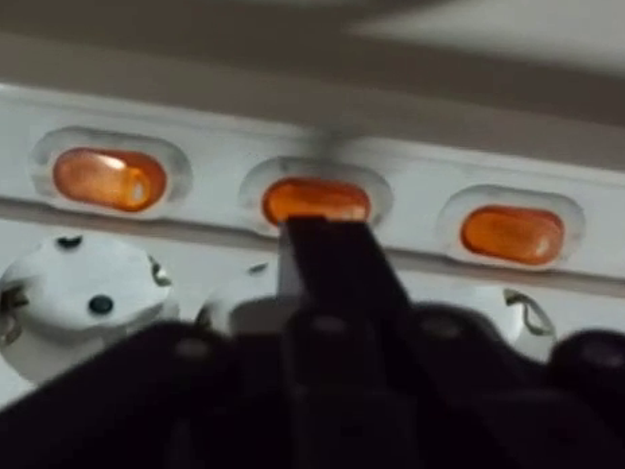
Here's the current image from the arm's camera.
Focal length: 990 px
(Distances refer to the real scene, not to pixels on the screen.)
**How far is it from the spot at pixel (521, 294) over to the spot at pixel (39, 413)?**
Estimated: 139 mm.

**Under 50 mm from the camera, the spot at pixel (427, 456)?**
no

**Does the spot at pixel (39, 413) sit beyond the 250 mm mark from the camera?**
no

**camera to the spot at pixel (605, 201) distance pls**
It's about 217 mm away.

**Tell me which of the spot at pixel (35, 64) and the spot at pixel (521, 294) sits nearer to the lens.**
The spot at pixel (35, 64) sits closer.

**Can you tell how far the spot at pixel (146, 167) is from the camera?**
Close to 191 mm.

**Let me know the depth of the spot at pixel (244, 169).**
Close to 197 mm.

